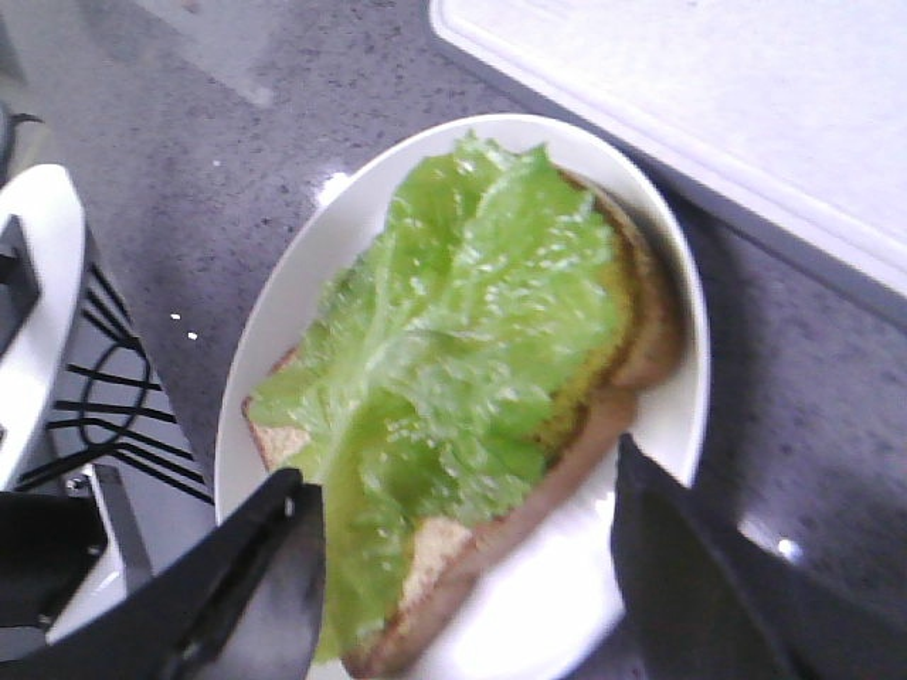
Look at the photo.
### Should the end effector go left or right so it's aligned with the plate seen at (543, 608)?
Right.

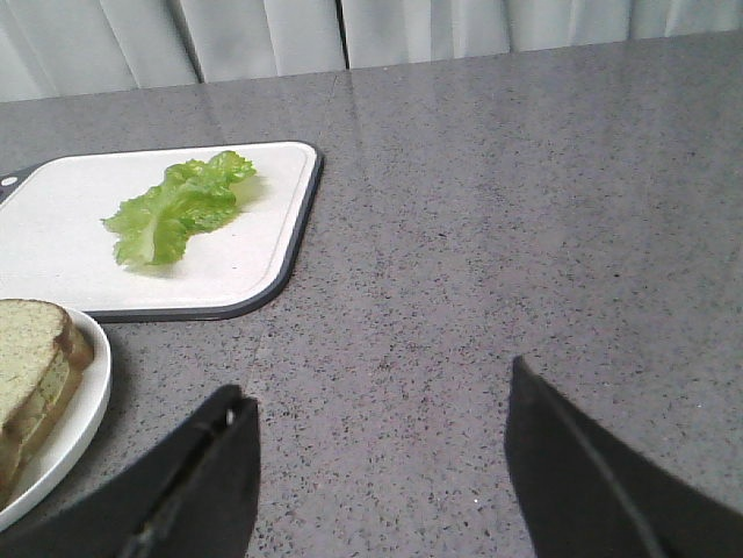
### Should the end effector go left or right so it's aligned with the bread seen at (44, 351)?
Left.

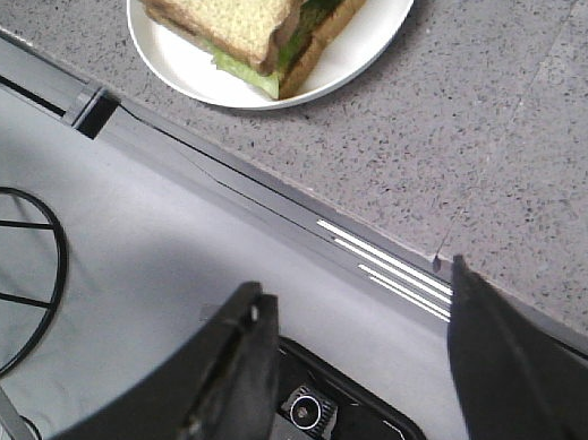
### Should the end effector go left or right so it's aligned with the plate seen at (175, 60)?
Left.

